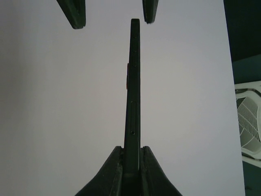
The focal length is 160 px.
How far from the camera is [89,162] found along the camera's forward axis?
51.4cm

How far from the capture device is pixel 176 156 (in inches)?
21.32

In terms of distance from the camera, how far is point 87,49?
0.525 metres

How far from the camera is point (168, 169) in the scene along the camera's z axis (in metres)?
0.534

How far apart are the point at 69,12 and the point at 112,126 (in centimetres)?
43.2

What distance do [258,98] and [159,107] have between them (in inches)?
57.26

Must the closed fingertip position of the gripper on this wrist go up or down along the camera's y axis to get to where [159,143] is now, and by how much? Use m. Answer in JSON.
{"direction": "down", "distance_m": 0.121}

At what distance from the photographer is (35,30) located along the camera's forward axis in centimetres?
49.5

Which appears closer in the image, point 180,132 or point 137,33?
point 137,33

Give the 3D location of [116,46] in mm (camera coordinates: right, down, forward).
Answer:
(-49, -173, 544)

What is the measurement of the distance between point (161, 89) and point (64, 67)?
1.072 ft

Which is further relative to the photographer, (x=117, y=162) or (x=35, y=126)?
(x=35, y=126)

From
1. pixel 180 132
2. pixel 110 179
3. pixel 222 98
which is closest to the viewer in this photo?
pixel 110 179

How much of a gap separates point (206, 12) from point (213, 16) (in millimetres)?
32

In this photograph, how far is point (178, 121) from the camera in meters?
0.552

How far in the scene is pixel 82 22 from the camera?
6.00 inches

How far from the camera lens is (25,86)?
0.484 meters

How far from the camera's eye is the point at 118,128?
0.534 metres

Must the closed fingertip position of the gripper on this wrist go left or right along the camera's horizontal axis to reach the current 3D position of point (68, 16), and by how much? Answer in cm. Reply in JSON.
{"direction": "left", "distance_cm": 5.5}

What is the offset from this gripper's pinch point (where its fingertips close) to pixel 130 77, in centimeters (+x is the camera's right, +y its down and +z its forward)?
(-0.2, -4.6, 1.7)

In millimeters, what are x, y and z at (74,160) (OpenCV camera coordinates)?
(-178, 199, 505)

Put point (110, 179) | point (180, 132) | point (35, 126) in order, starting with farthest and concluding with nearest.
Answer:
1. point (180, 132)
2. point (35, 126)
3. point (110, 179)

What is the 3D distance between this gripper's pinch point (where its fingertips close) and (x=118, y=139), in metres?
0.452

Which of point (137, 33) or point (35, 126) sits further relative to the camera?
point (35, 126)

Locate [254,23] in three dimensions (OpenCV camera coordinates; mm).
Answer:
(1299, -772, 1657)

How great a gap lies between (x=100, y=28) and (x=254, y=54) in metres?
2.117

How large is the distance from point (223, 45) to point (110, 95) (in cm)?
46.6
